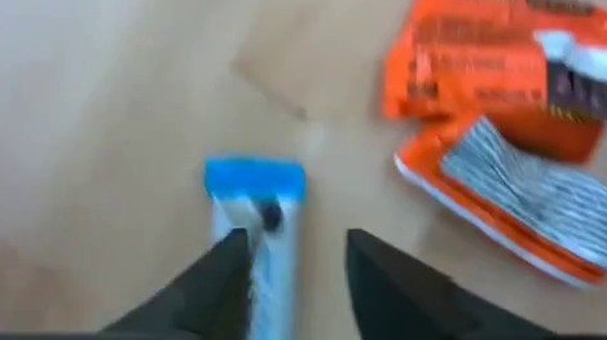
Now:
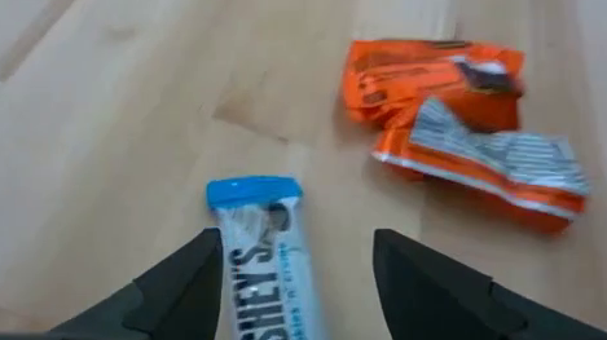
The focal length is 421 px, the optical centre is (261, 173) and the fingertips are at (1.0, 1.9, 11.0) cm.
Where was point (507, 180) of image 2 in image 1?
[530, 233]
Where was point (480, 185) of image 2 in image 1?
[495, 235]
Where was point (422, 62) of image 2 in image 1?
[504, 45]
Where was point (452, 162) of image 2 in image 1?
[475, 201]
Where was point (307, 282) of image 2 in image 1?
[286, 291]
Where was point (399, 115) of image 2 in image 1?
[441, 125]
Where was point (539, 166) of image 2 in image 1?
[578, 224]
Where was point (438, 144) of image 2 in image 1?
[468, 178]
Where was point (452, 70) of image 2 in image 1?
[538, 68]
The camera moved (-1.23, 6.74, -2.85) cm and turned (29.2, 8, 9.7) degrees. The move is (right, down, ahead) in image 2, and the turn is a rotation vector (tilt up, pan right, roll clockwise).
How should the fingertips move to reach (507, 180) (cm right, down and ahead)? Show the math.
In image 1: (530, 233)
Lens distortion: small
Without the rotation = (530, 233) rotated by (-29.2, -8, -9.7) degrees = (521, 422)
Disparity in y = 422 − 180 = 242 px
Pixels from centre = 422 − 173 = 249 px
Depth = (focal length × move down − pixels from centre × move ahead) ÷ disparity = (421 × 6.74 − 249 × (-2.85)) ÷ 242 = (2837.54 − (-709.65)) ÷ 242 = 3547.19 ÷ 242 = 14.7 cm
Right of the camera = (x − centre x) × depth ÷ focal length = (507 − 261) × 14.7 ÷ 421 = 8.6 cm
Down from the camera = (y − centre y) × depth ÷ focal length = (180 − 173) × 14.7 ÷ 421 = 0.2 cm
From the fingertips = (right, down, depth) − fingertips = (8.6, 0.2, 14.7) − (1.0, 1.9, 11.0) = (7.6, -1.7, 3.7) cm
Between the fingers? no
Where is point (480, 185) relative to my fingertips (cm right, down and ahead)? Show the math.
In image 1: (495, 235)
Lens distortion: small
Without the rotation = (495, 235) rotated by (-29.2, -8, -9.7) degrees = (488, 434)
Disparity in y = 434 − 185 = 249 px
Pixels from centre = 434 − 173 = 261 px
Depth = (focal length × move down − pixels from centre × move ahead) ÷ disparity = (421 × 6.74 − 261 × (-2.85)) ÷ 249 = (2837.54 − (-743.85)) ÷ 249 = 3581.39 ÷ 249 = 14.4 cm
Right of the camera = (x − centre x) × depth ÷ focal length = (480 − 261) × 14.4 ÷ 421 = 7.5 cm
Down from the camera = (y − centre y) × depth ÷ focal length = (185 − 173) × 14.4 ÷ 421 = 0.4 cm
From the fingertips = (right, down, depth) − fingertips = (7.5, 0.4, 14.4) − (1.0, 1.9, 11.0) = (6.5, -1.5, 3.4) cm
Between the fingers? no
